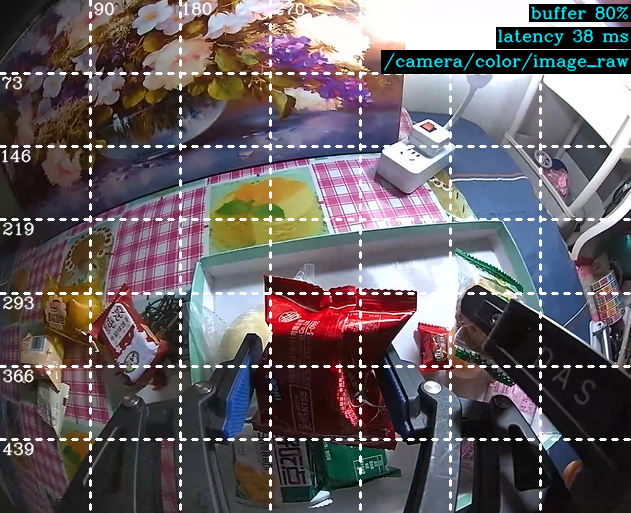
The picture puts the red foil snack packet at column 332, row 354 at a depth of 9 cm.
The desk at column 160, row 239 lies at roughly 23 cm from the camera.
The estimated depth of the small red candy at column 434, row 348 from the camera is 16 cm.
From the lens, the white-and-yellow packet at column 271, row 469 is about 11 cm away.
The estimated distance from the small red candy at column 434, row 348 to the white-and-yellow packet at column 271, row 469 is 14 cm.
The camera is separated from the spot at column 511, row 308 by 6 cm.
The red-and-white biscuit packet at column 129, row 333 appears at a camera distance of 16 cm.
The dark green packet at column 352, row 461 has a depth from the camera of 11 cm.
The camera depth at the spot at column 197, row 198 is 25 cm.
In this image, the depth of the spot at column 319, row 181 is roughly 26 cm.
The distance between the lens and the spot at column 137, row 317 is 17 cm.
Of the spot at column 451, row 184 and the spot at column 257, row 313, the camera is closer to the spot at column 257, row 313.
